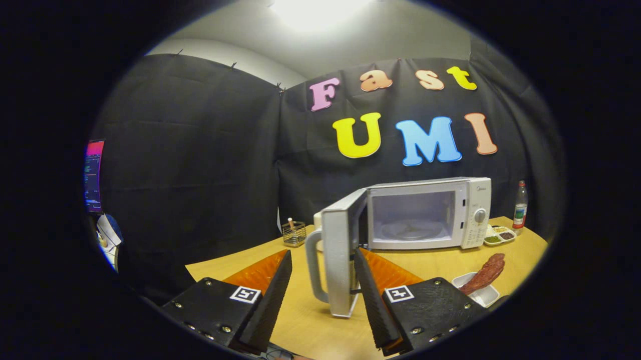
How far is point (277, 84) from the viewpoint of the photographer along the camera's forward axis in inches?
49.36

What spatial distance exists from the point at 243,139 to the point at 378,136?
858 mm

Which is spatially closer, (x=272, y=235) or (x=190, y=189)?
(x=190, y=189)

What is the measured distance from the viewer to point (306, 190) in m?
1.07

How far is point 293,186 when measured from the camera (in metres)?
1.09

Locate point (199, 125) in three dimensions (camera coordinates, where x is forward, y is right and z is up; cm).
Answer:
(70.4, -76.2, 42.1)

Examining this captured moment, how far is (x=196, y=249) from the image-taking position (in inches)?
26.03

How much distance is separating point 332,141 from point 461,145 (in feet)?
2.59

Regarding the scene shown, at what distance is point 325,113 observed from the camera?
104.8 cm

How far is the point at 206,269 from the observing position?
0.38 meters

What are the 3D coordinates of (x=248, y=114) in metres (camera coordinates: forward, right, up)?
(0.979, -0.553, 0.591)

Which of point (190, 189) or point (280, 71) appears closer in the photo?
point (190, 189)

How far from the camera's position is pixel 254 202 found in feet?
3.24

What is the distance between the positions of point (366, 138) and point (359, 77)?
60.3 cm

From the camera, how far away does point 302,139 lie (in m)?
1.09

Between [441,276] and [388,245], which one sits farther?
[388,245]

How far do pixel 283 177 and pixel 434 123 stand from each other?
3.456 ft
